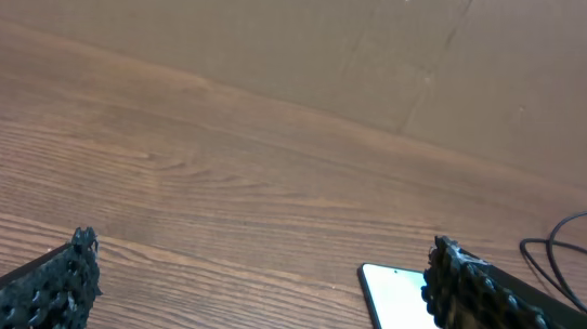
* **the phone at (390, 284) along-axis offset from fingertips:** 15.9 cm
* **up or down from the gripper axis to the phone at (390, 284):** down
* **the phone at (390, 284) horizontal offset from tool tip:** 11.4 cm right
